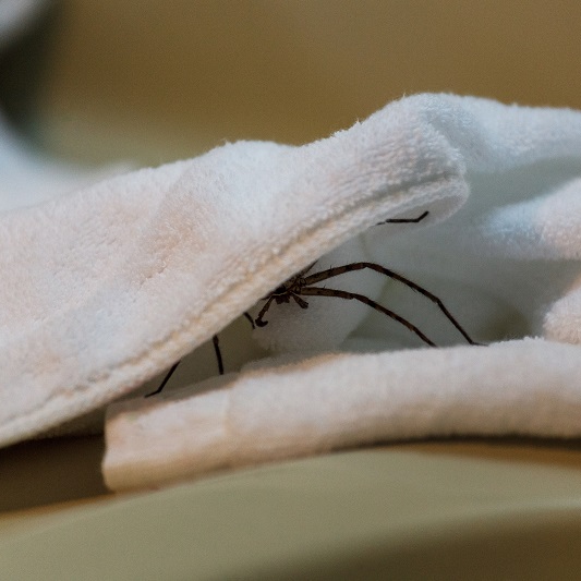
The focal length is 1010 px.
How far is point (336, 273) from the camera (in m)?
0.277
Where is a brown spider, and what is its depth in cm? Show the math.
Location: (309, 290)
Opposite edges: (148, 395), (426, 290)
Size in the image = √((426 - 148)² + (395 - 290)²) = 297 px
Actual size ≈ 8.0 cm
Distance from the camera = focal length · actual size / size in the image = 1010 · 8.0 / 297 = 27.2 cm
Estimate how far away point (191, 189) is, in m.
0.268
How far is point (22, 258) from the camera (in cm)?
28.8
